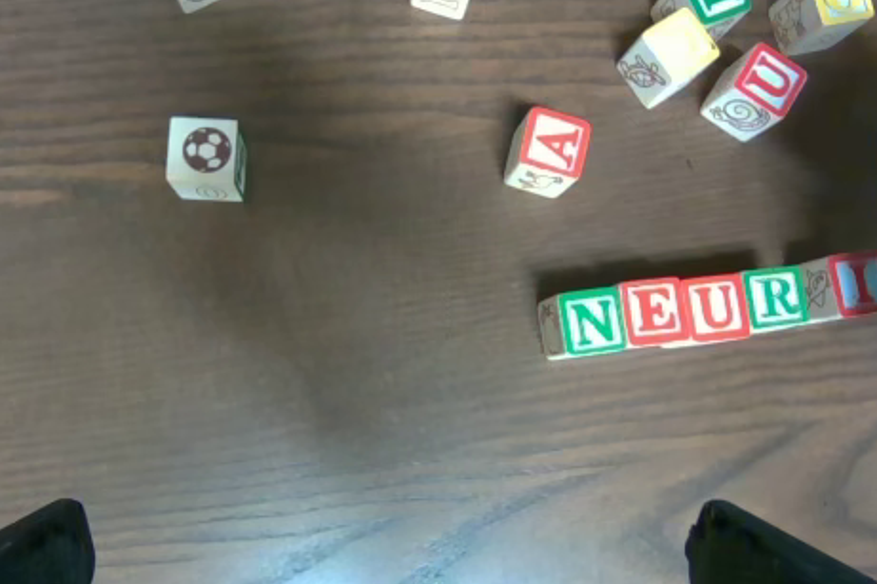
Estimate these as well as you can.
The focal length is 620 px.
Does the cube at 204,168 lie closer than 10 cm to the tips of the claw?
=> No.
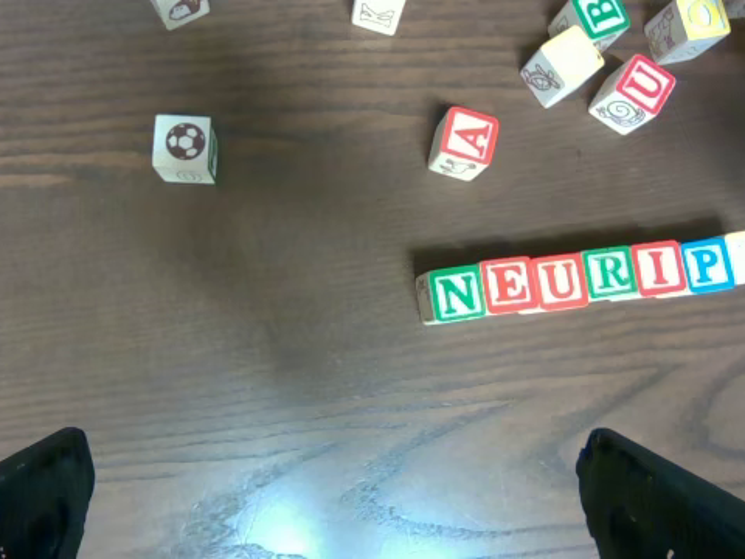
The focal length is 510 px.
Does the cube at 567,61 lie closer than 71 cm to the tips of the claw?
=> Yes.
